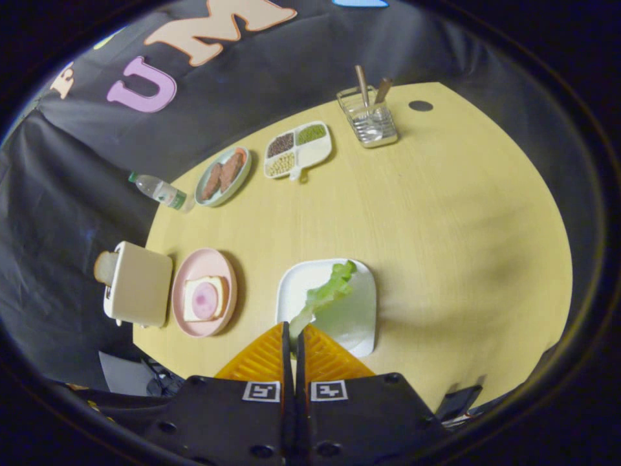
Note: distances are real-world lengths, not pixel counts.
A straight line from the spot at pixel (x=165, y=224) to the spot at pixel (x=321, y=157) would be 24 inches long.
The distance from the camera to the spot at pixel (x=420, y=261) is 10 inches.
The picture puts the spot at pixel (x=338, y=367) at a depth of 3 inches.
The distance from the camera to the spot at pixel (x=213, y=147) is 29 inches.
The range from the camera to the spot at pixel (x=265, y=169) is 17 inches.
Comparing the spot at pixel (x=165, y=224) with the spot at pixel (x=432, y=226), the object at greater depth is the spot at pixel (x=165, y=224).
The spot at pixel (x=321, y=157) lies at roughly 15 inches from the camera.
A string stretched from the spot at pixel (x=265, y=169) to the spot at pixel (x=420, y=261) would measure 14 inches.
